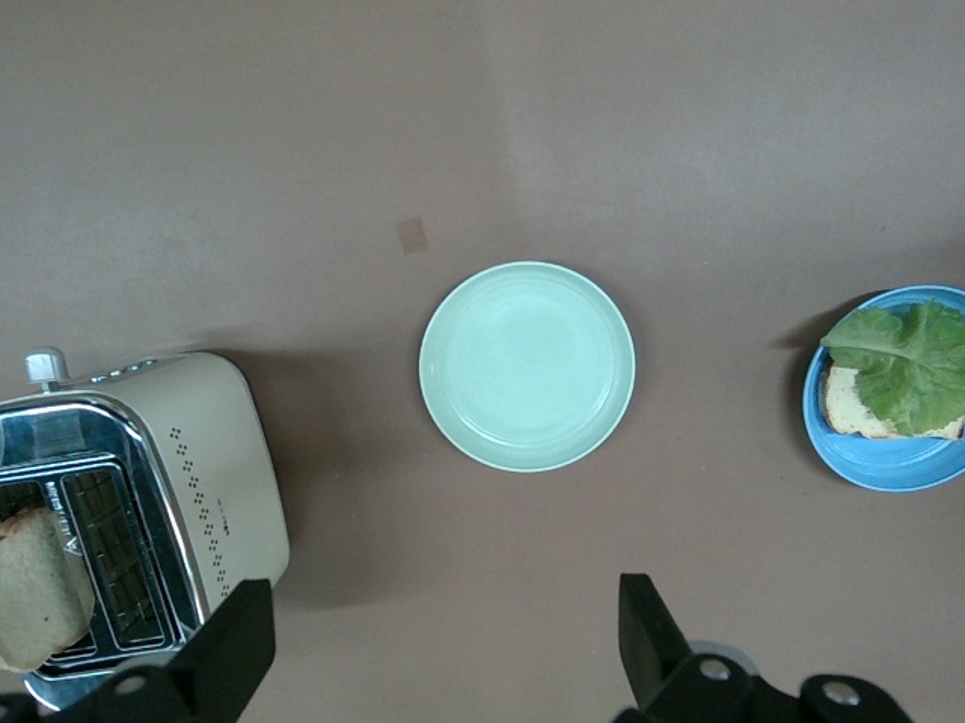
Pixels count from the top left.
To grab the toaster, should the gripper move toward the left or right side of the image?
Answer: Left
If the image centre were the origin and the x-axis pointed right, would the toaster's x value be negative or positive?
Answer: Negative
